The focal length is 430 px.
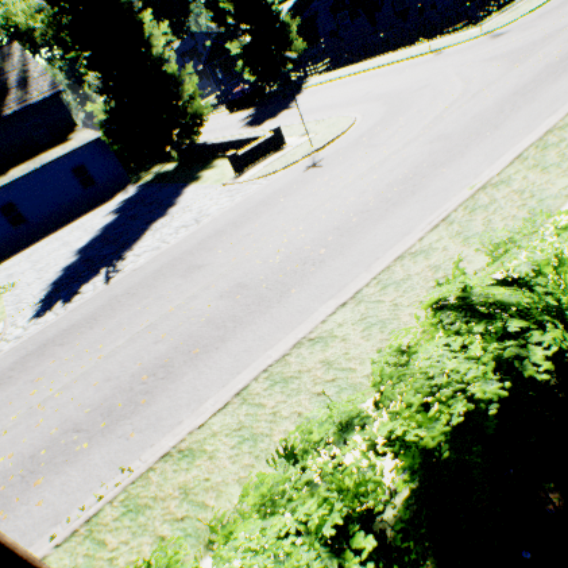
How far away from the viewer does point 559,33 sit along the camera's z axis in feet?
58.0

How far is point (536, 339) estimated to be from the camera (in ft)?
10.8

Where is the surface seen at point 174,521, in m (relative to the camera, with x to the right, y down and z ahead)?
(-1.35, 2.96, 5.17)

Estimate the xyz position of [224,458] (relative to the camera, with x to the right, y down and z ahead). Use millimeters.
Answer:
(-803, 2384, 5722)

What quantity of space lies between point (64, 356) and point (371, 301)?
26.5 feet

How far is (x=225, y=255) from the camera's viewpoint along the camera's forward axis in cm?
1225

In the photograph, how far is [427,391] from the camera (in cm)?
336

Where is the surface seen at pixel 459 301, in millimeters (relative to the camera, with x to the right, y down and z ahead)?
(1743, 189, 4243)

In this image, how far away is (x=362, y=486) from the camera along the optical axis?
2.73m

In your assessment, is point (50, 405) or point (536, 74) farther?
point (536, 74)

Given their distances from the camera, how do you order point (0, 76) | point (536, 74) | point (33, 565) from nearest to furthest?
1. point (33, 565)
2. point (536, 74)
3. point (0, 76)

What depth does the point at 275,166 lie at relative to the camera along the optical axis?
17989 millimetres

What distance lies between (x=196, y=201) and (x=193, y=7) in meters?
58.8

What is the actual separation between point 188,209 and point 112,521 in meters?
14.3

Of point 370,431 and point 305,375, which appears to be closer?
point 370,431

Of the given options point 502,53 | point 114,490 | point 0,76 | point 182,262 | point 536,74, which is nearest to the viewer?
point 114,490

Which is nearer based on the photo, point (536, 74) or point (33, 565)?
point (33, 565)

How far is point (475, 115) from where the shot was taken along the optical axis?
13.6 m

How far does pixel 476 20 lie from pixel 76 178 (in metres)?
26.8

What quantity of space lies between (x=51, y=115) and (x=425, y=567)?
37124 millimetres

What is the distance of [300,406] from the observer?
5961 mm

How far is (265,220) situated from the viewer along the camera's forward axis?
43.7 feet

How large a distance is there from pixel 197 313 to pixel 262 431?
462 cm
